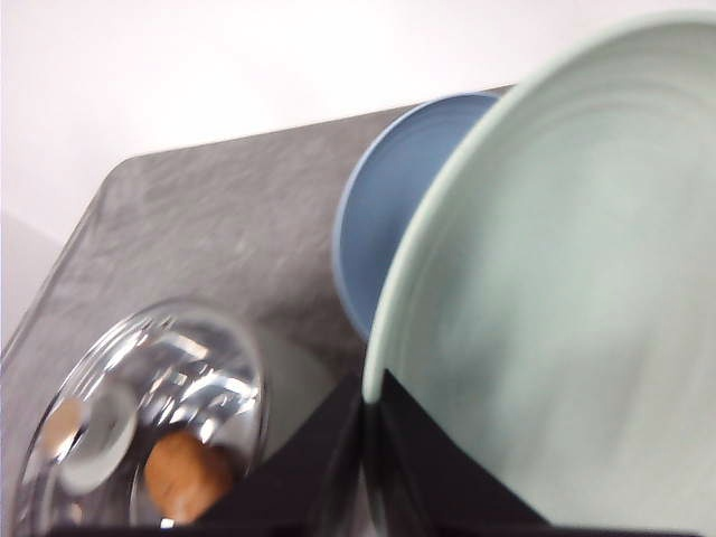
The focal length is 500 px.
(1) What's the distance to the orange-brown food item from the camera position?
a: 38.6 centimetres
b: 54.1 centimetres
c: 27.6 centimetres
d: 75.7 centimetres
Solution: a: 38.6 centimetres
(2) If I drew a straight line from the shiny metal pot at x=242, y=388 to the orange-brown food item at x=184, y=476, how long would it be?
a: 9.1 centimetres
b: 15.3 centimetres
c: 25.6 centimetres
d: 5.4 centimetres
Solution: a: 9.1 centimetres
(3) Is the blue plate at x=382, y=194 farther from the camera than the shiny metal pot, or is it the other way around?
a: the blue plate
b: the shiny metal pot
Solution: b: the shiny metal pot
